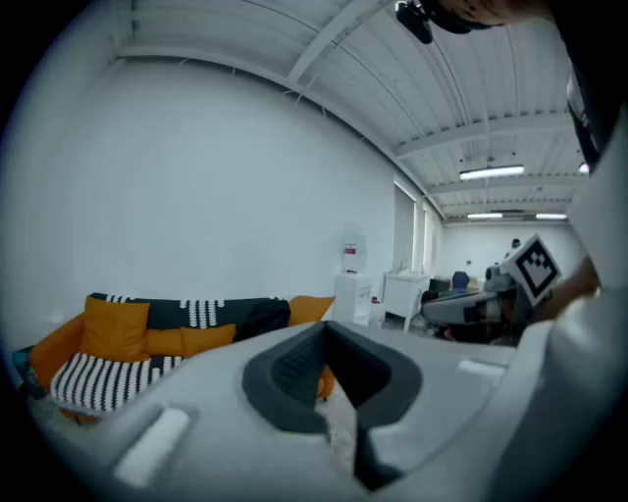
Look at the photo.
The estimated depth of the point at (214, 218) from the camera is 1.06 meters.
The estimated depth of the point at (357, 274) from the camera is 1.73 meters.
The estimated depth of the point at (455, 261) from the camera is 4.81 meters.
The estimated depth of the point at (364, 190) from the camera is 2.16 meters.
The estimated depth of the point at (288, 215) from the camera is 1.46 meters.
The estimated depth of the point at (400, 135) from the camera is 2.06 meters.
